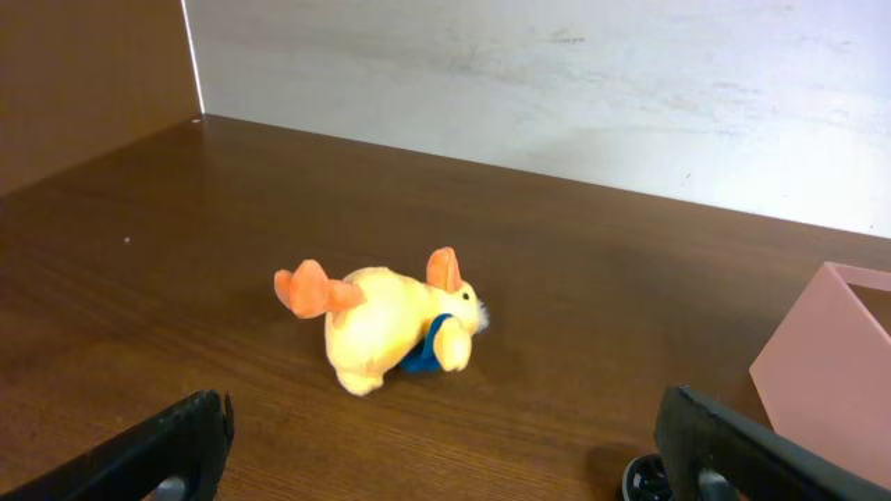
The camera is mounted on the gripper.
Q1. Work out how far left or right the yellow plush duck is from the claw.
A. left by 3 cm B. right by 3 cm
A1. A

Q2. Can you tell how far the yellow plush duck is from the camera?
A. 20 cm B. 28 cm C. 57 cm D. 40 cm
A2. B

